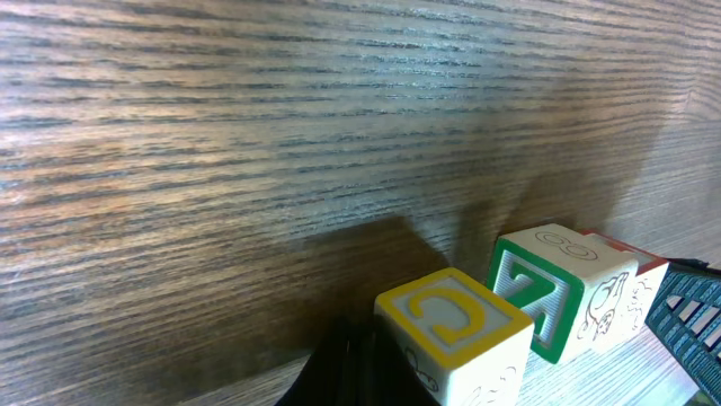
- Does the green-faced cube at 561,275 surpass 0.89 in in width? Write 1 for yes and 0 for no.
- 1
- From the yellow-faced cube at 462,332, how far is the green-faced cube at 561,275?
- It comes to 1.4 in.
